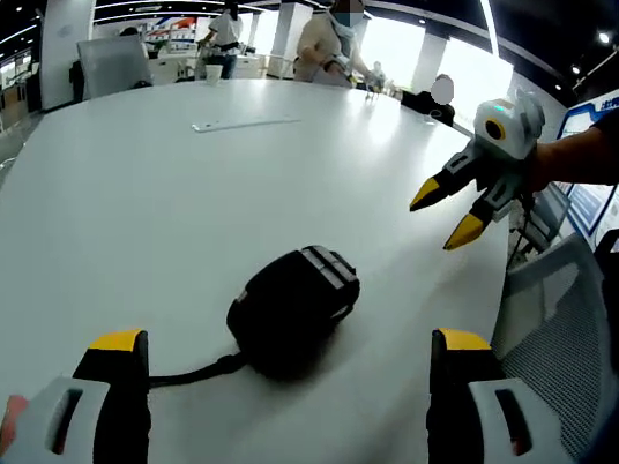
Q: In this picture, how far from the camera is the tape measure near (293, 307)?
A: I'd estimate 0.121 m.
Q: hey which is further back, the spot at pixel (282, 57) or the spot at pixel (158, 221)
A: Probably the spot at pixel (282, 57).
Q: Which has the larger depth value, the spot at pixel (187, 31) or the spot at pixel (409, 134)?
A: My answer is the spot at pixel (187, 31).
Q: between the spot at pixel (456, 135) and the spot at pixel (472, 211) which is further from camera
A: The spot at pixel (456, 135) is further away.
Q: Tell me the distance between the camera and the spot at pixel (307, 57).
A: It's 1.240 m away.
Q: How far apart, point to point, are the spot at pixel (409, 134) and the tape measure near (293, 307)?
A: ~0.939 m
